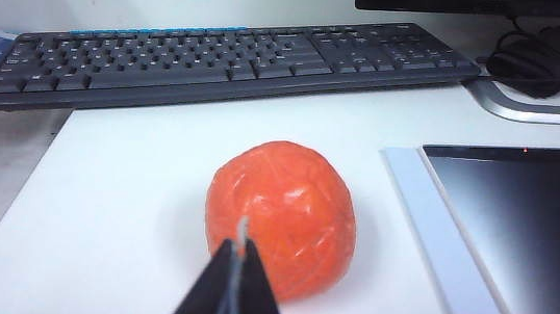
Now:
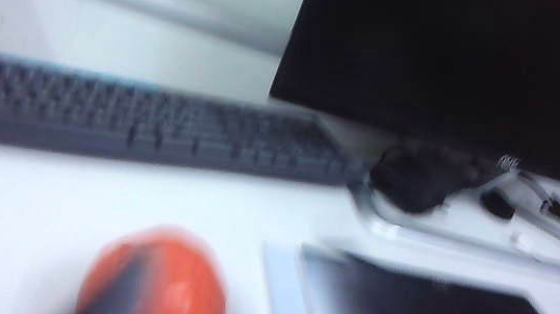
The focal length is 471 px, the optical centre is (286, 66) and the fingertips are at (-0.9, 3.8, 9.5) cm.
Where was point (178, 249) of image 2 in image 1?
[288, 158]
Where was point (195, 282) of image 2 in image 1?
[312, 185]
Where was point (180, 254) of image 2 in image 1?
[291, 162]
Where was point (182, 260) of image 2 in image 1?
[294, 166]
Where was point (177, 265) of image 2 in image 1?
[290, 171]
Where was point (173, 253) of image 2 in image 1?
[283, 162]
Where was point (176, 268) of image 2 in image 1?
[289, 174]
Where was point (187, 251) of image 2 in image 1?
[298, 158]
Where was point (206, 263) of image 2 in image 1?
[320, 167]
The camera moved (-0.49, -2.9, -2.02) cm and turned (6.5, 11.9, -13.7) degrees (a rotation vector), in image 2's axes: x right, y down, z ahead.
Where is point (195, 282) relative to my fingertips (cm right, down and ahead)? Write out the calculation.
In image 1: (312, 185)
Lens distortion: small
With the camera's turn undone = (312, 185) rotated by (-6.5, -11.9, 13.7) degrees = (176, 237)
Shift in y = 237 − 282 = -45 px
Pixels from centre = 237 − 66 = 171 px
Depth = (focal length × move down − pixels from centre × move ahead) ÷ shift = (471 × (-2.9) − 171 × (-2.02)) ÷ (-45) = (-1365.9 − (-345.42)) ÷ (-45) = -1020.48 ÷ (-45) = 22.7 cm
Right of the camera = (x − centre x) × depth ÷ focal length = (195 − 286) × 22.7 ÷ 471 = -4.4 cm
Down from the camera = (y − centre y) × depth ÷ focal length = (282 − 66) × 22.7 ÷ 471 = 10.4 cm
Offset = (right, down, depth) − fingertips = (-4.4, 10.4, 22.7) − (-0.9, 3.8, 9.5) = (-3.5, 6.6, 13.2) cm
Between the fingers? no
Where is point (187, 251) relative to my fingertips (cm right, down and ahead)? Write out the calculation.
In image 1: (298, 158)
Lens distortion: small
With the camera's turn undone = (298, 158) rotated by (-6.5, -11.9, 13.7) degrees = (169, 206)
Shift in y = 206 − 251 = -45 px
Pixels from centre = 206 − 66 = 140 px
Depth = (focal length × move down − pixels from centre × move ahead) ÷ shift = (471 × (-2.9) − 140 × (-2.02)) ÷ (-45) = (-1365.9 − (-282.8)) ÷ (-45) = -1083.1 ÷ (-45) = 24.1 cm
Right of the camera = (x − centre x) × depth ÷ focal length = (187 − 286) × 24.1 ÷ 471 = -5.1 cm
Down from the camera = (y − centre y) × depth ÷ focal length = (251 − 66) × 24.1 ÷ 471 = 9.5 cm
Offset = (right, down, depth) − fingertips = (-5.1, 9.5, 24.1) − (-0.9, 3.8, 9.5) = (-4.2, 5.7, 14.6) cm
Between the fingers? no
